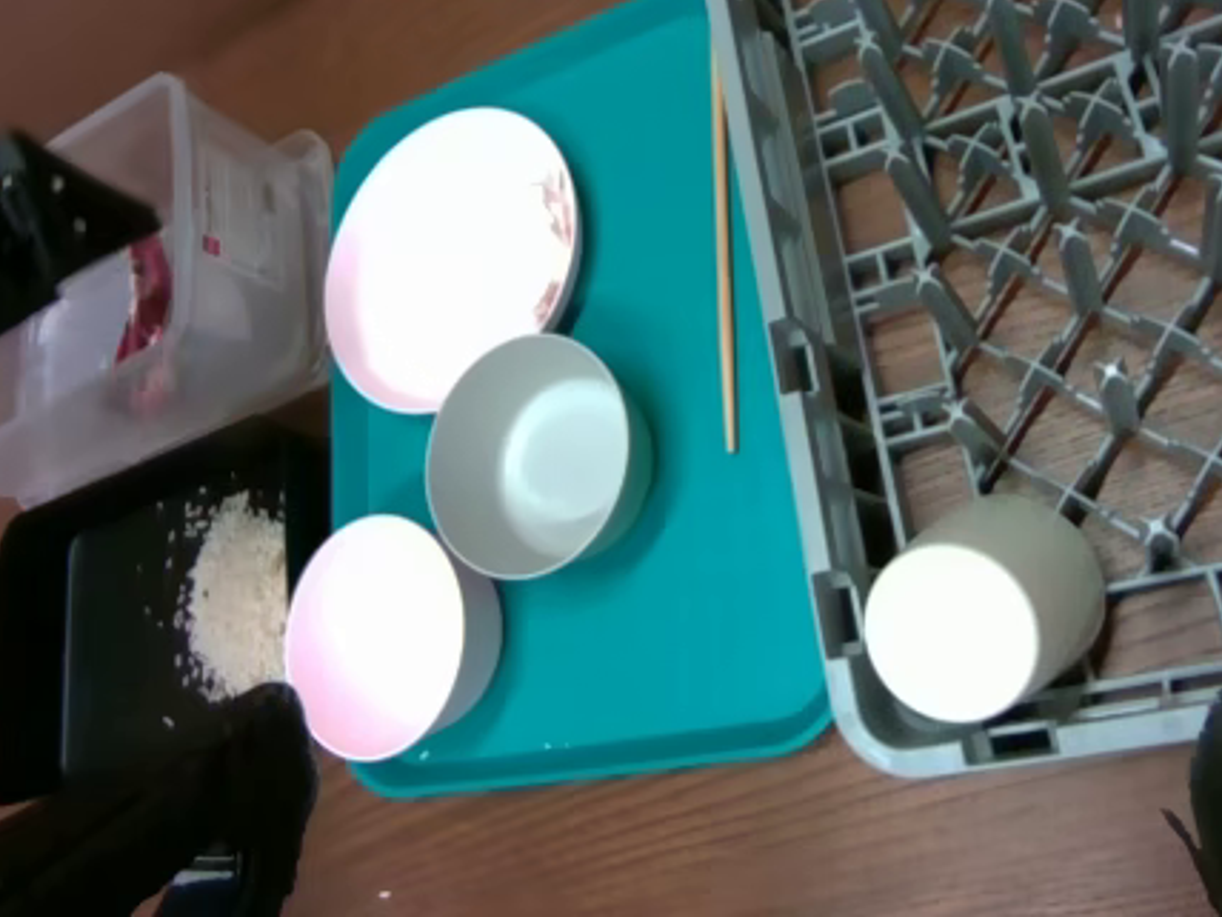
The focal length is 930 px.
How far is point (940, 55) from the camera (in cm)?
42.8
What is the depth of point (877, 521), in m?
0.384
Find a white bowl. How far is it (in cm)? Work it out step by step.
Pixel: (538, 447)
Edge pixels: (437, 526), (623, 397)
Size in the image = sqrt((623 - 437)**2 + (526 - 397)**2) = 226 px
Actual size ~ 11.2 cm
Depth = focal length * actual size / size in the image = 930 * 11.2 / 226 = 46.1 cm
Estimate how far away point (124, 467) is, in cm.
64.3
